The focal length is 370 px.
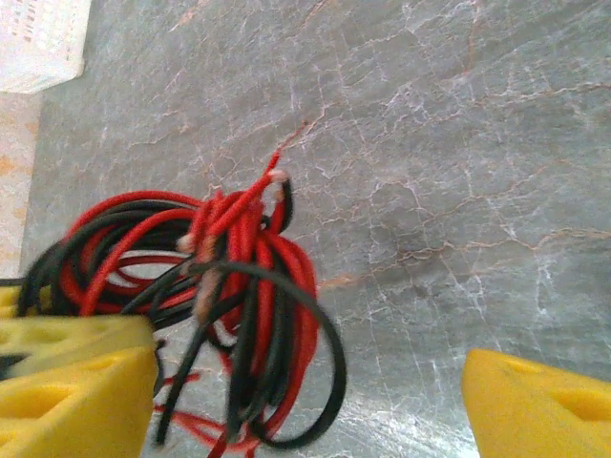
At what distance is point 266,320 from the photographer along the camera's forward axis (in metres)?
0.097

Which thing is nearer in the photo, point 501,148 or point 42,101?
point 501,148

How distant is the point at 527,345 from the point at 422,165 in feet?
0.278

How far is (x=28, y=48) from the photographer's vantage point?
0.395 m

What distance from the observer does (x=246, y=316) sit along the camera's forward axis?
0.097 m

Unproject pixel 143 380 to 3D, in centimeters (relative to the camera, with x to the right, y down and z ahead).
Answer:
(-3.9, 3.6, 8.7)

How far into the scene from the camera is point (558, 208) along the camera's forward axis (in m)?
0.136

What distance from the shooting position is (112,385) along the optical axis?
2.91 inches

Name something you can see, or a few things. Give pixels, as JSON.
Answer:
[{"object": "cables", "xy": [239, 286]}]

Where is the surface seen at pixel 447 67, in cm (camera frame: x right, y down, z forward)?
(6.3, -7.2, 16.8)

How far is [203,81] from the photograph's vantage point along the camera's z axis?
0.289m

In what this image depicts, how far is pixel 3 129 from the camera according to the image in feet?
1.906

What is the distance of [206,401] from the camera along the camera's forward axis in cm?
24.7

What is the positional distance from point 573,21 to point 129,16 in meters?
0.408

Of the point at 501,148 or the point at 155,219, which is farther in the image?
the point at 501,148

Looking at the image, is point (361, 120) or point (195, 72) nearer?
point (361, 120)

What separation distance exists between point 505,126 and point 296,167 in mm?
111

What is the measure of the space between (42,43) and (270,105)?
1.120 ft
